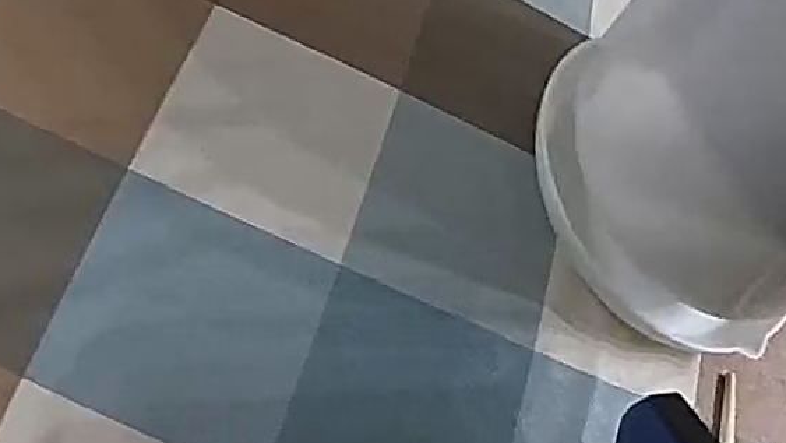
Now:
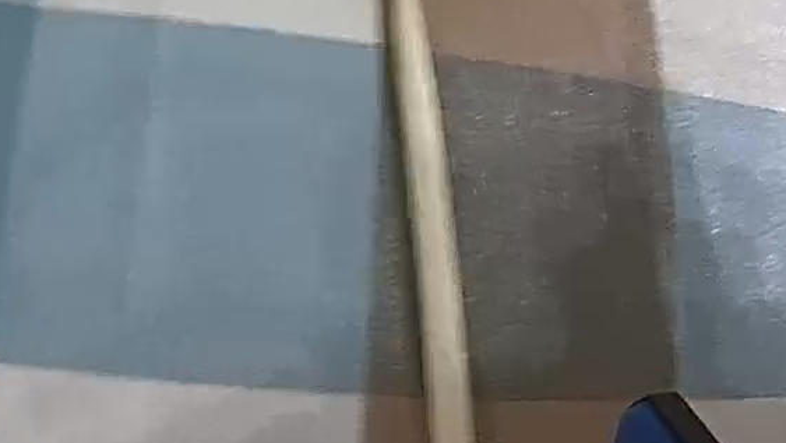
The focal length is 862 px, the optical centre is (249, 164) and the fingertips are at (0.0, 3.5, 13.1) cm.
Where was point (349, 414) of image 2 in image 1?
out of view
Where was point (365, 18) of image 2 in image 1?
[693, 403]
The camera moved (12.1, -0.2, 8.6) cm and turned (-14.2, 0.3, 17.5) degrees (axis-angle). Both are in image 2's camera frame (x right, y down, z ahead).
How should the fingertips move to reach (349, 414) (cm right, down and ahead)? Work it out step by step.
Same point in image 1: out of view, so can't triangulate
Depth by eye ≈ 13.8 cm
Right of the camera = (x - centre x) * depth / focal length = (349 - 249) * 13.8 / 862 = 1.6 cm
Down from the camera = (y - centre y) * depth / focal length = (414 - 164) * 13.8 / 862 = 4.0 cm
Offset = (right, down, depth) - fingertips = (1.6, 4.0, 13.8) - (0.0, 3.5, 13.1) = (1.6, 0.5, 0.7) cm
Would closing now pinch that exact spot? maybe
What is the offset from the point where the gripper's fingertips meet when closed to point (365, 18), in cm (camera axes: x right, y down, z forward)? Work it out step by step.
Same point in image 1: (693, 403)
Lens distortion: too large to triangulate
Depth by eye ≈ 15.9 cm
Right of the camera = (x - centre x) * depth / focal length = (365 - 249) * 15.9 / 862 = 2.1 cm
Down from the camera = (y - centre y) * depth / focal length = (18 - 164) * 15.9 / 862 = -2.7 cm
Offset = (right, down, depth) - fingertips = (2.1, -2.7, 15.9) - (0.0, 3.5, 13.1) = (2.1, -6.2, 2.8) cm
Would closing now pinch that exact spot? no
